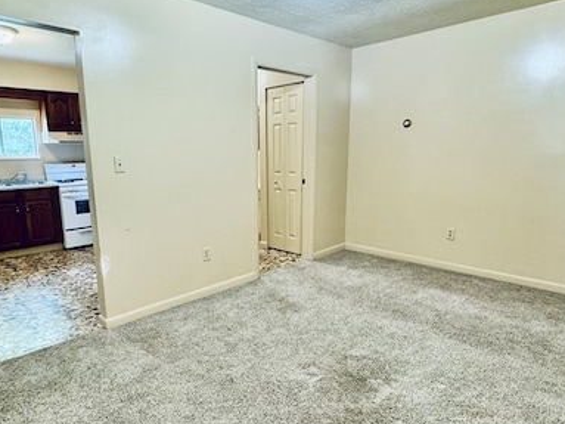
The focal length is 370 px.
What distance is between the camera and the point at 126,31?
261 centimetres

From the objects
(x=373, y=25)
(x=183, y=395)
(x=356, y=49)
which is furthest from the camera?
(x=356, y=49)

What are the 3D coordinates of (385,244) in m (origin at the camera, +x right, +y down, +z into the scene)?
(1.23, 0.41, 4.70)

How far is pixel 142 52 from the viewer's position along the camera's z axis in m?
2.71

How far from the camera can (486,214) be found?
155 inches

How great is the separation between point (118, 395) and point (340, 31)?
375 cm

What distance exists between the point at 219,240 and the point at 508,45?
3170 mm

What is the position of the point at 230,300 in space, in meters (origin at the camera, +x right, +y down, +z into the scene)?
(-0.48, 0.80, 3.28)

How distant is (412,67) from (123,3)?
9.84 feet

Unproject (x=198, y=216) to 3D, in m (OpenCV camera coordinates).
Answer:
(-0.76, 0.04, 3.24)

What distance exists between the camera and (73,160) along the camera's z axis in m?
5.43

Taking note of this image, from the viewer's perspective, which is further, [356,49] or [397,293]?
[356,49]

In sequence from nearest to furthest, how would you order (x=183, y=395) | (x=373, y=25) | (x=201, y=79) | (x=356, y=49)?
1. (x=183, y=395)
2. (x=201, y=79)
3. (x=373, y=25)
4. (x=356, y=49)

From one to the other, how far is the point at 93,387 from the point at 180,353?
56 cm

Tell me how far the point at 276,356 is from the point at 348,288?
1.40 metres

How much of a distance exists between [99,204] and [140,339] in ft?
3.30

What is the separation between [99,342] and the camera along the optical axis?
98.2 inches

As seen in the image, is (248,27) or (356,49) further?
(356,49)

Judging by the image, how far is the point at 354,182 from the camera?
4.86 metres

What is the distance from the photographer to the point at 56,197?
4730 mm

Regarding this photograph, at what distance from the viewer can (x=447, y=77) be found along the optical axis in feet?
13.2

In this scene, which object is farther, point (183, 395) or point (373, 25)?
point (373, 25)

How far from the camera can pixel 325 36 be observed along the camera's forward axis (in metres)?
4.08
